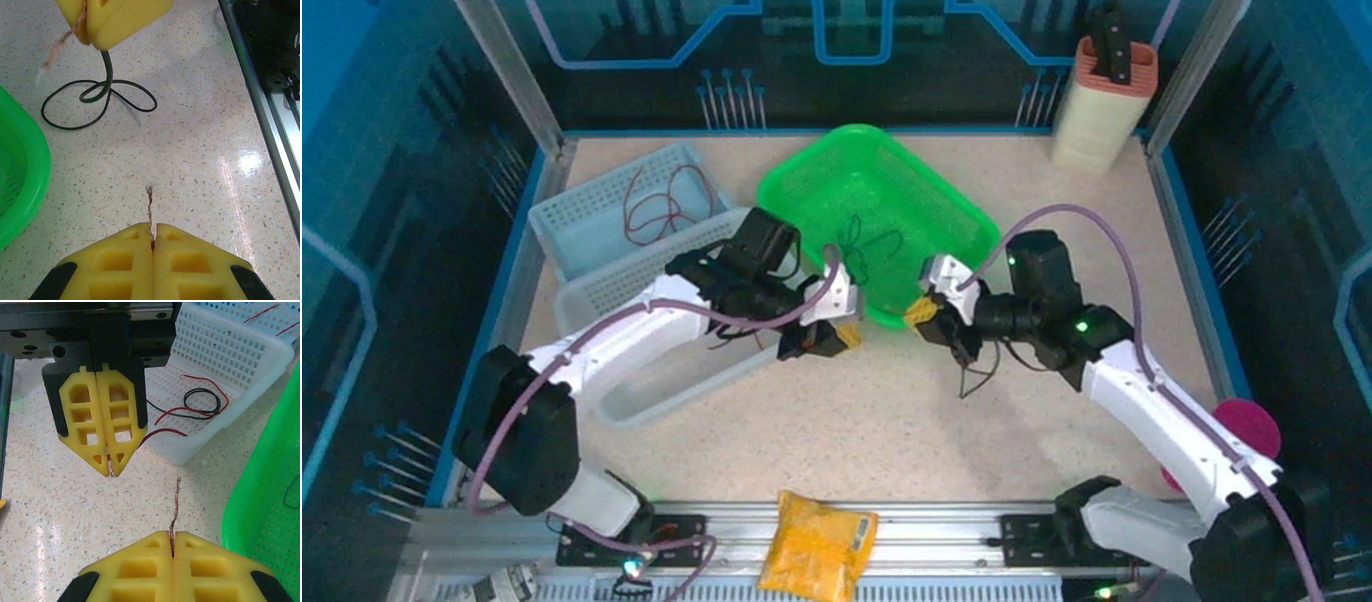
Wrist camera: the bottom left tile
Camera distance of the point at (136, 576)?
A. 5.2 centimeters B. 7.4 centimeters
B.
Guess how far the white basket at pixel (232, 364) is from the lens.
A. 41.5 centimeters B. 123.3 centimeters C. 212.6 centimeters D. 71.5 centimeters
A.
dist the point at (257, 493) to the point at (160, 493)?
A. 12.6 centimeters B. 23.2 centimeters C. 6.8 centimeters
A.
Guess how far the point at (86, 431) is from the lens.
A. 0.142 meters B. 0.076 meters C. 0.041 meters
A.
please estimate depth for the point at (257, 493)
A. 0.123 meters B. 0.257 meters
B.
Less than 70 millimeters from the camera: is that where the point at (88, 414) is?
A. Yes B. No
B.
